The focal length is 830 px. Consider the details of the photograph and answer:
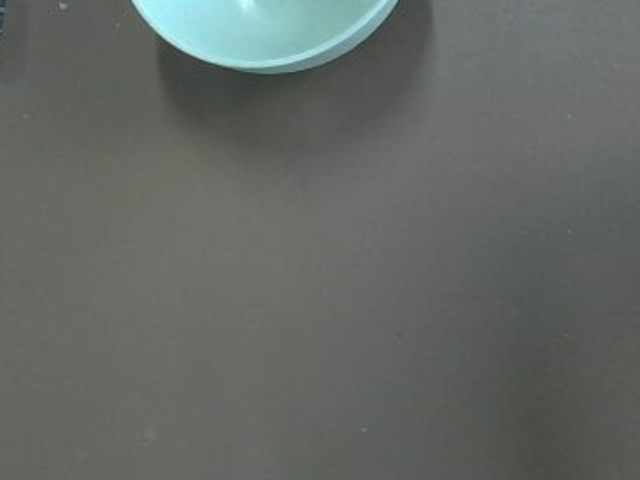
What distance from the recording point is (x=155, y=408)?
39.5 centimetres

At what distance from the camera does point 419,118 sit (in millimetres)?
379

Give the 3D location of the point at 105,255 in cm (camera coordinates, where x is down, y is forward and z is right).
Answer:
(0.7, 41.0, -10.2)

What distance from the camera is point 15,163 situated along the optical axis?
1.403 ft

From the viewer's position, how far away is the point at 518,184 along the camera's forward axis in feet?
1.197

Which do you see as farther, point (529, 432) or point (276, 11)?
point (276, 11)

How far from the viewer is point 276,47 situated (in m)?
0.385

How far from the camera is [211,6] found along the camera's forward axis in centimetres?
38.9

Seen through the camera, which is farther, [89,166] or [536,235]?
[89,166]

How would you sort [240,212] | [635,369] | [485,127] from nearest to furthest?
[635,369] < [485,127] < [240,212]

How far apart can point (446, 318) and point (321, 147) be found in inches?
3.86

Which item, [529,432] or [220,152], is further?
[220,152]

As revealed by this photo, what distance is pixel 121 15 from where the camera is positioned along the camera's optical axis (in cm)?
42.3

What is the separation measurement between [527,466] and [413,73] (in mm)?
181

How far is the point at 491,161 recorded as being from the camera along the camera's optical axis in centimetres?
36.9

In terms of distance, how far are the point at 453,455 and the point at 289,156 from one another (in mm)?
154

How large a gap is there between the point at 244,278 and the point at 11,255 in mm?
120

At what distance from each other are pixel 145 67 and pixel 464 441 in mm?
234

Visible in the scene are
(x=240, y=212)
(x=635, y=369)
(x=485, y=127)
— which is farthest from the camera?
(x=240, y=212)

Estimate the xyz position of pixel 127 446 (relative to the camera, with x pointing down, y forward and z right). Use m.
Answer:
(0.095, 0.396, -0.088)

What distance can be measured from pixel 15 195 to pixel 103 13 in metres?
0.101

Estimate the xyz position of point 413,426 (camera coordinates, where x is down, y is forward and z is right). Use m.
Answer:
(0.081, 0.365, 0.041)

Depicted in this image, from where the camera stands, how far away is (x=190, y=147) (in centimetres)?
40.5
